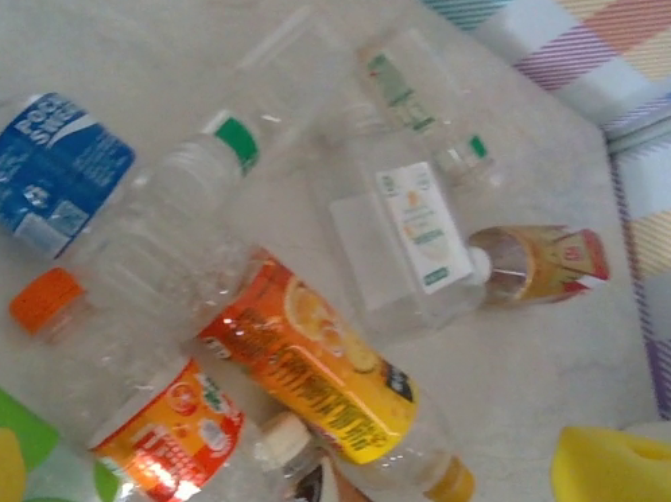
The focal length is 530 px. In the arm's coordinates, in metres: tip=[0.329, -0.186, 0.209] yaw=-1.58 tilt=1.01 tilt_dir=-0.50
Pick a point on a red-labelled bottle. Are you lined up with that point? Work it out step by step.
Red-labelled bottle: at (177, 443)
Where the gripper would land if lowered straight down: (64, 463)
Error right in the picture ≈ 0.044 m
Error up in the picture ≈ 0.008 m
Picture right, in the arm's axes = (cos(yaw), sin(yaw)) = (cos(-1.58), sin(-1.58)) = (-0.009, -1.000)
Picture up, in the arm's axes = (-sin(yaw), cos(yaw)) = (1.000, -0.009)
Move = error right · picture right + error up · picture up = 0.044 · (-0.009, -1.000) + 0.008 · (1.000, -0.009) = (0.008, -0.044) m
Target = tip + move = (0.329, -0.186) + (0.008, -0.044) = (0.337, -0.230) m
Length of the move = √(0.008² + (-0.044)²) = 0.045 m
Lined up (within 0.02 m)? 0.045 ≥ 0.02, so no
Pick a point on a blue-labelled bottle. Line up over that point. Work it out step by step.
Blue-labelled bottle: at (41, 174)
Where the gripper would land if lowered straight down: (64, 463)
Error right in the picture ≈ -0.027 m
Error up in the picture ≈ 0.108 m
Picture right, in the arm's axes = (cos(yaw), sin(yaw)) = (cos(-1.58), sin(-1.58)) = (-0.009, -1.000)
Picture up, in the arm's axes = (-sin(yaw), cos(yaw)) = (1.000, -0.009)
Move = error right · picture right + error up · picture up = -0.027 · (-0.009, -1.000) + 0.108 · (1.000, -0.009) = (0.108, 0.026) m
Target = tip + move = (0.329, -0.186) + (0.108, 0.026) = (0.437, -0.160) m
Length of the move = √(0.108² + 0.026²) = 0.111 m
Lined up to begin with (within 0.02 m)? 0.111 ≥ 0.02, so no
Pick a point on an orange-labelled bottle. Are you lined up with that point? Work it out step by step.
Orange-labelled bottle: at (317, 368)
Where the gripper would land if lowered straight down: (64, 463)
Error right in the picture ≈ 0.116 m
Error up in the picture ≈ 0.046 m
Picture right, in the arm's axes = (cos(yaw), sin(yaw)) = (cos(-1.58), sin(-1.58)) = (-0.009, -1.000)
Picture up, in the arm's axes = (-sin(yaw), cos(yaw)) = (1.000, -0.009)
Move = error right · picture right + error up · picture up = 0.116 · (-0.009, -1.000) + 0.046 · (1.000, -0.009) = (0.045, -0.116) m
Target = tip + move = (0.329, -0.186) + (0.045, -0.116) = (0.374, -0.302) m
Length of the move = √(0.045² + (-0.116)²) = 0.124 m
Lined up (within 0.02 m)? 0.124 ≥ 0.02, so no
